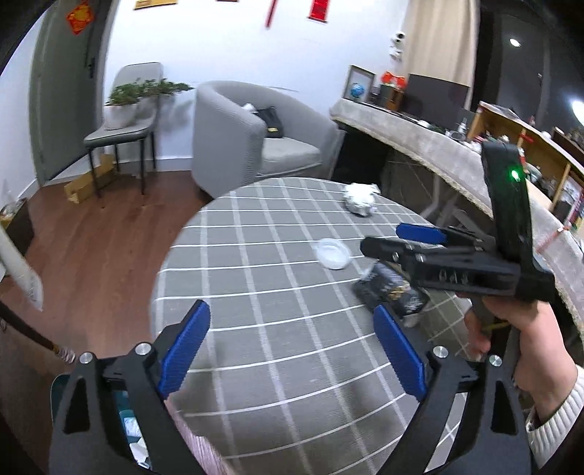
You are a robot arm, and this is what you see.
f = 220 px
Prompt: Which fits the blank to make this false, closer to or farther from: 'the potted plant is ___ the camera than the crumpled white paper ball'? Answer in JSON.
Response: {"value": "closer to"}

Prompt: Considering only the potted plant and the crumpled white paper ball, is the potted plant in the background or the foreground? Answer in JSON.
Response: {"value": "the background"}

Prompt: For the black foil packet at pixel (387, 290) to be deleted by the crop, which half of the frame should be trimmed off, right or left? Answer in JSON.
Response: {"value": "right"}

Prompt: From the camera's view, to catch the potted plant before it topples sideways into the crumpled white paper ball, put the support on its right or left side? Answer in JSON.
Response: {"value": "right"}

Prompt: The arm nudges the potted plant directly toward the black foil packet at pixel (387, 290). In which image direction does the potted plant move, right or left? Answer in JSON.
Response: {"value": "right"}

